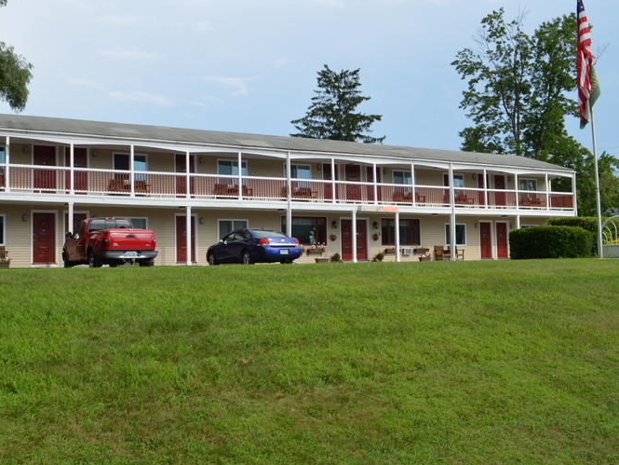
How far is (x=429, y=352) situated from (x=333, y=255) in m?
21.5

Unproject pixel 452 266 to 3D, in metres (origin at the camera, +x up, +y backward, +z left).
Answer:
(-0.78, -17.07, -3.35)

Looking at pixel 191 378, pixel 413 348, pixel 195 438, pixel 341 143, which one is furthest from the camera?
pixel 341 143

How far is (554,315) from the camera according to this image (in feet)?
39.5

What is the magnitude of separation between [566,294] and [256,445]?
29.0 ft

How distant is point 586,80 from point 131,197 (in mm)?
16040

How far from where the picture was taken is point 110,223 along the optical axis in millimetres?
20214

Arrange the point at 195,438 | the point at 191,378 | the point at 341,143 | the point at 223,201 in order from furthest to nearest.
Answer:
the point at 341,143 → the point at 223,201 → the point at 191,378 → the point at 195,438

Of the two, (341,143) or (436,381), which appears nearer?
(436,381)

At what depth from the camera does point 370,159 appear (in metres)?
32.6

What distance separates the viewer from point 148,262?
1934cm

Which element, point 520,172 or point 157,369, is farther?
point 520,172

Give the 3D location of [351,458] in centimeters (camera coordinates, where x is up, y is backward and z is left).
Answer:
(-205, -659, -37)

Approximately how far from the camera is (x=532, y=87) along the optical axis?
5547 centimetres

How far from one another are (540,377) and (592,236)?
18264 millimetres

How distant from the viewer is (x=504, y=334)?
35.1 feet

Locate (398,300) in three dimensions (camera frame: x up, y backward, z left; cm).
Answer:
(-112, -1194, -146)

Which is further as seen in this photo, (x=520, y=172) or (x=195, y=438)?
(x=520, y=172)

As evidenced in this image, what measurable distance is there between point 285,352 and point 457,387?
206 cm

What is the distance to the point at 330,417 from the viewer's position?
7297mm

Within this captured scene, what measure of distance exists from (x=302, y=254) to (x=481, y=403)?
23.5m

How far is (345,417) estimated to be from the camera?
7348 mm

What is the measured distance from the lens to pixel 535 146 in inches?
2183
